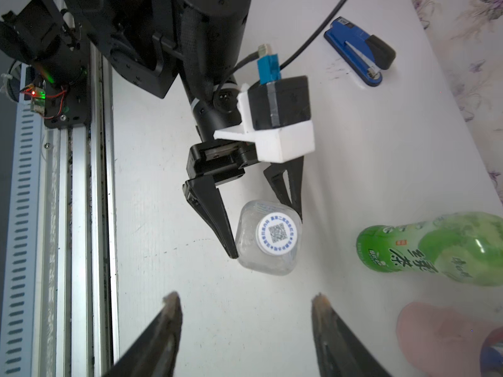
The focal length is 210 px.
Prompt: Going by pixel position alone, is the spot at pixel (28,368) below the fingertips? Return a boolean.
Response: True.

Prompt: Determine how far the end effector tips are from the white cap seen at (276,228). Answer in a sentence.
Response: Right now, the white cap seen at (276,228) is 67mm from the gripper tips.

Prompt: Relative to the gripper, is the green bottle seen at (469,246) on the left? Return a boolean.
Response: False

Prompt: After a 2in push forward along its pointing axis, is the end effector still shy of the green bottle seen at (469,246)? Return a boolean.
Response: True

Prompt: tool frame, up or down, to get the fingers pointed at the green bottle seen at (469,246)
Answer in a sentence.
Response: In the end effector's frame, pointing straight at the green bottle seen at (469,246) requires the gripper to move down.

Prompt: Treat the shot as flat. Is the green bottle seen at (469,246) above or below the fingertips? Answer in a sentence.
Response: The green bottle seen at (469,246) appears above the fingertips in the shot.

